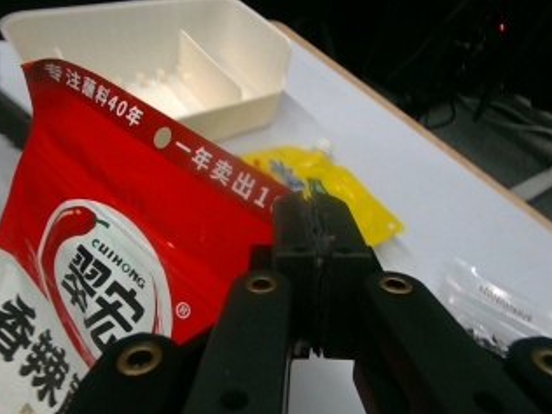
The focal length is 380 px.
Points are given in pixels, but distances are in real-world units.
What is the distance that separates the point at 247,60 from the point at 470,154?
4.724 feet

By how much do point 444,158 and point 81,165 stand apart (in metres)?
0.401

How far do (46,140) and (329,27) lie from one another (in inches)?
63.48

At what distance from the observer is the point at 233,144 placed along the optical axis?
0.396 meters

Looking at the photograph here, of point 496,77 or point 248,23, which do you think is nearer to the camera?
point 248,23

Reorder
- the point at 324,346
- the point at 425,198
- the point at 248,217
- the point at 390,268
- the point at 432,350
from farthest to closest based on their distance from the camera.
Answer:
1. the point at 425,198
2. the point at 390,268
3. the point at 248,217
4. the point at 324,346
5. the point at 432,350

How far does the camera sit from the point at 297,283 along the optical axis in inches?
3.13

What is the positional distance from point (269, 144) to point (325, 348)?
34.2 cm

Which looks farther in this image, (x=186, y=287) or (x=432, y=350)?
(x=186, y=287)

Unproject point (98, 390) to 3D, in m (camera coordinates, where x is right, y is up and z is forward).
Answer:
(-0.024, -0.025, 0.050)

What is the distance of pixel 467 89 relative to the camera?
185.6cm

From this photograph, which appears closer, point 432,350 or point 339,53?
point 432,350

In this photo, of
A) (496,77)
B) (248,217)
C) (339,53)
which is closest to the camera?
(248,217)

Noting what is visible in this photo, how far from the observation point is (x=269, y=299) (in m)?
0.068

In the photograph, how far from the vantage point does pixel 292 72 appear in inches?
20.43

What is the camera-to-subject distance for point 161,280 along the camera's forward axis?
0.132 meters

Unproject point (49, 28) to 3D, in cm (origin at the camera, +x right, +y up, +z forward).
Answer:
(-20.6, 16.3, 33.9)

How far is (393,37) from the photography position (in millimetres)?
1490

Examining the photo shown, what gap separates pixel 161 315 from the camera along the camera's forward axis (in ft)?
0.435

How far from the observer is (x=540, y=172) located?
1596mm

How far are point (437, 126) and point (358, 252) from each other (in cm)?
179.7

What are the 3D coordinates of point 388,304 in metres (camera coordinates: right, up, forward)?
(0.020, -0.017, 0.067)

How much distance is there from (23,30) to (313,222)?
365 mm
